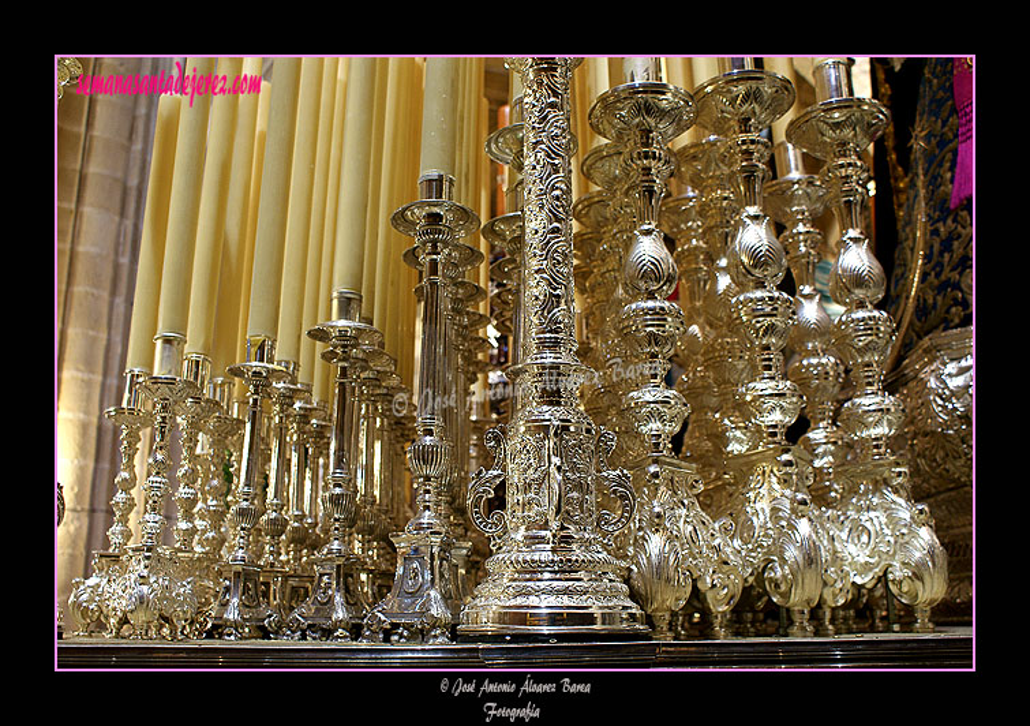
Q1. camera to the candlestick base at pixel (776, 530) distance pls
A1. 5.9 ft

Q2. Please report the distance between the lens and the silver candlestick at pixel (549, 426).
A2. 5.5 ft

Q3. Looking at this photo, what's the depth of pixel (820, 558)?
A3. 5.9 ft

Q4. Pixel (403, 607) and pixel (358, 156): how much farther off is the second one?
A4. 1.1 ft

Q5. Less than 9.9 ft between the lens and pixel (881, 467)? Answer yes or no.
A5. yes

